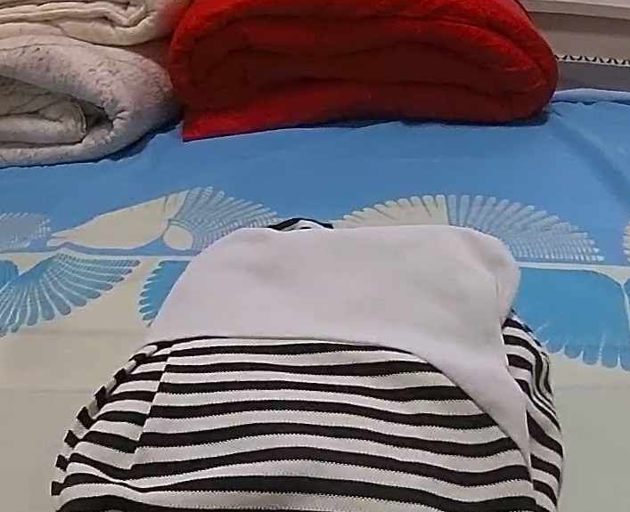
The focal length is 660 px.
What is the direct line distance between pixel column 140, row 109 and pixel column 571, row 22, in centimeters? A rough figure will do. approximately 92 cm
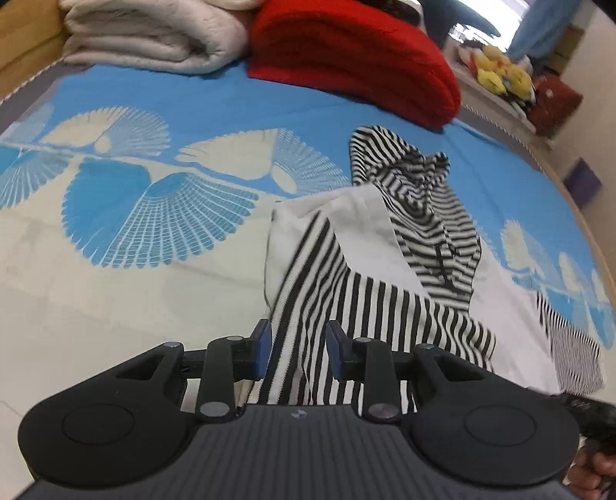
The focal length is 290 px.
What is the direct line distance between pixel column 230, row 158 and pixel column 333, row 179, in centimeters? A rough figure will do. approximately 16 cm
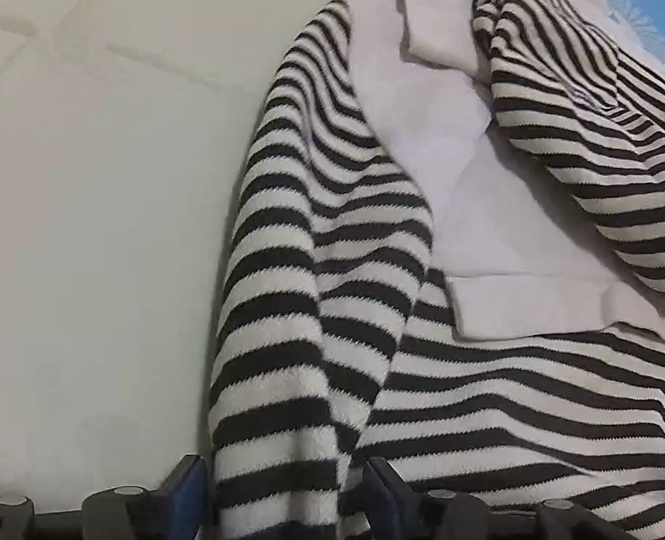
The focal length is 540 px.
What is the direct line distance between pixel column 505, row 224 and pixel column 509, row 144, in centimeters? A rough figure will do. approximately 5 cm
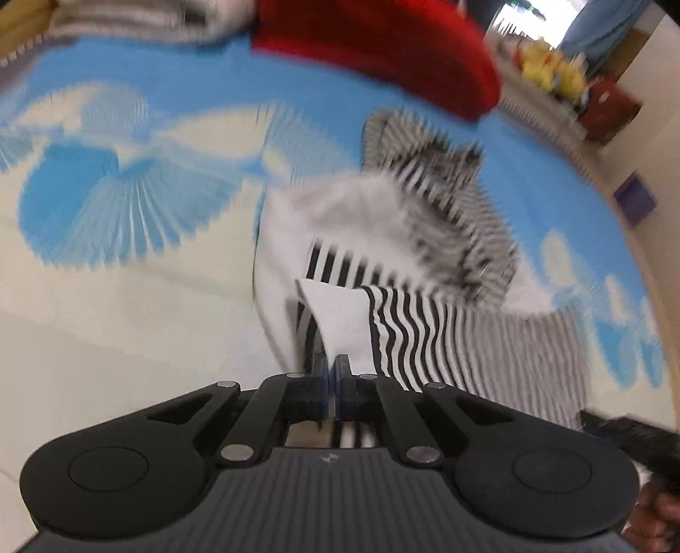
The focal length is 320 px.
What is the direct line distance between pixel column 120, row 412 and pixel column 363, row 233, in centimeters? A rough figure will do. approximately 28 cm
